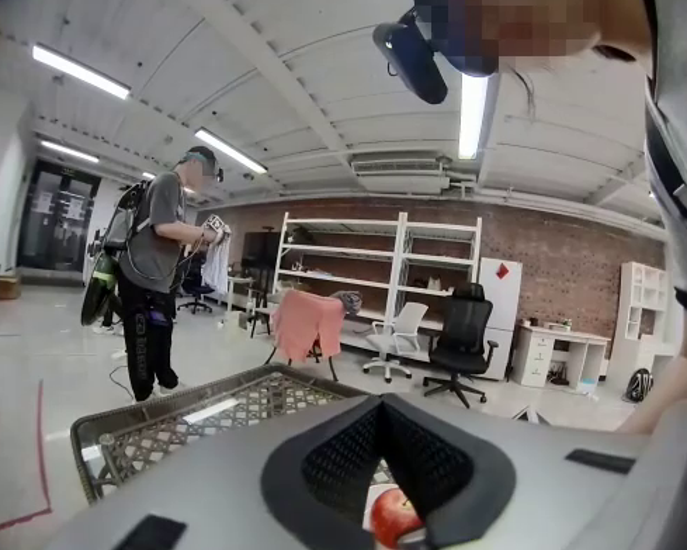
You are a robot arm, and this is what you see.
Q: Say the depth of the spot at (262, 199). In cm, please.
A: Approx. 452.5cm
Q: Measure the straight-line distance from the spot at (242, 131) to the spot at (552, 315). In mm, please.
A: Approx. 5096mm
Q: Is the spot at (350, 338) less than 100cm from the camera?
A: No
